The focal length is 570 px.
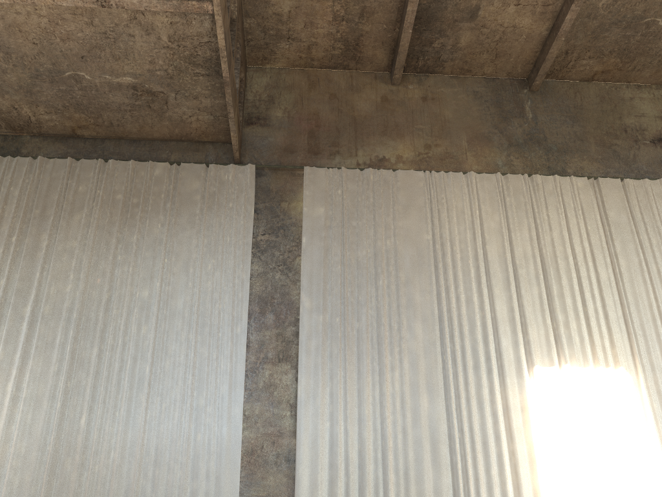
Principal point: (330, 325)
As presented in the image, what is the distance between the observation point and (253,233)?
1104 cm

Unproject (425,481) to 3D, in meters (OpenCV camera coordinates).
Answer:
(1.52, 2.52, 9.19)

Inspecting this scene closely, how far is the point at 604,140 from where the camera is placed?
1259 cm

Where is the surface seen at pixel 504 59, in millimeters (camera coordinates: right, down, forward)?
(3875, -5922, 12682)

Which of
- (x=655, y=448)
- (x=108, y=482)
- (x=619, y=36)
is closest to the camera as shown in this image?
(x=108, y=482)

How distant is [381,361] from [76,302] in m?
5.45

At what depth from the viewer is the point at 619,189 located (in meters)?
11.9

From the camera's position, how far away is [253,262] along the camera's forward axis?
10.8 meters

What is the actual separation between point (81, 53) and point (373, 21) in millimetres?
5759

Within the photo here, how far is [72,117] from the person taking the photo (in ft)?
36.6

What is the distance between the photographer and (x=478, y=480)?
30.3ft

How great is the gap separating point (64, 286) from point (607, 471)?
991 cm

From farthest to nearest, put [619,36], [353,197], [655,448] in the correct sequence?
1. [619,36]
2. [353,197]
3. [655,448]

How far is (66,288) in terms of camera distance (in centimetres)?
1016

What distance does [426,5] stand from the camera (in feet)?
37.6

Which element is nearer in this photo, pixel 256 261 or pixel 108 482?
pixel 108 482

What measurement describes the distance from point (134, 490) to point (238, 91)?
7.56m

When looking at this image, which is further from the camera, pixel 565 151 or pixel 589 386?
pixel 565 151

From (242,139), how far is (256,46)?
2168 mm

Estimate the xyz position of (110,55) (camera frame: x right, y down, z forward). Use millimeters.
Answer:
(-3812, -4672, 9838)

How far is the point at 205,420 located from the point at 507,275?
617cm

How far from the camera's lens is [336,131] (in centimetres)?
1219
